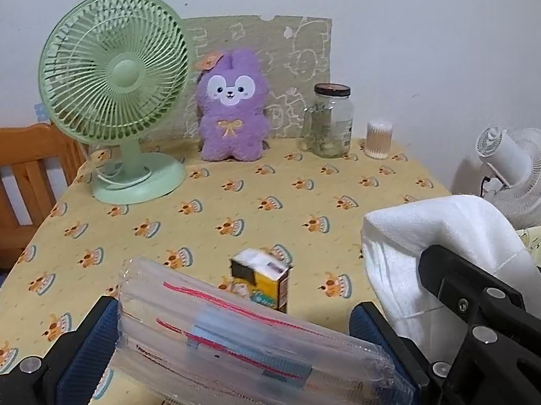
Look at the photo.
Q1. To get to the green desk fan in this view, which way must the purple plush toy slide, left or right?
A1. left

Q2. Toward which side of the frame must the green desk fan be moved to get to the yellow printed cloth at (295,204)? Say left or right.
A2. right

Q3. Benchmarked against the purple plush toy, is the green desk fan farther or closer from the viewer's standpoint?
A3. closer

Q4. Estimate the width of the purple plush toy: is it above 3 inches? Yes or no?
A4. yes

